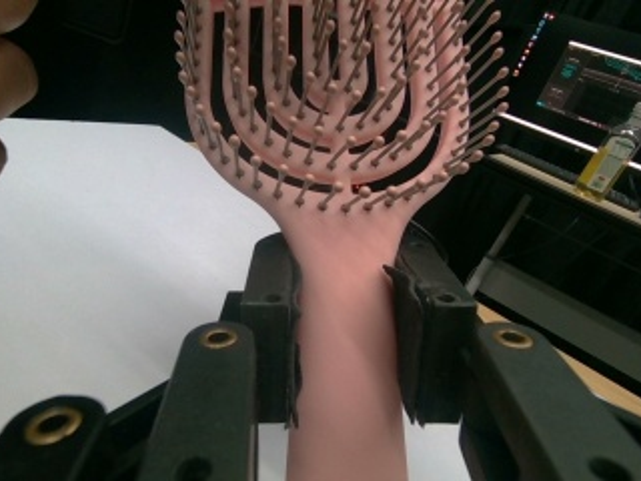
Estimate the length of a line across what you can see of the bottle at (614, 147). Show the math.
Real span: about 7.5 cm
Endpoints: (603, 140), (629, 158)
Span in pixels = sqrt((629 - 603)^2 + (158 - 140)^2) = 32 px
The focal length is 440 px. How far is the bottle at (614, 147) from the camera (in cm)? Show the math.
Depth = focal length * real span / span in pixels = 440 * 7.5 / 32 = 103.1 cm
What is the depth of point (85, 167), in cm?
40.4
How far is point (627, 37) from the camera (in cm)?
131.0
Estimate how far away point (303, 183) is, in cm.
9.0
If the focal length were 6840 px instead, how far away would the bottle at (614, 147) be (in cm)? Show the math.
Depth = focal length * real span / span in pixels = 6840 * 7.5 / 32 = 1603.1 cm
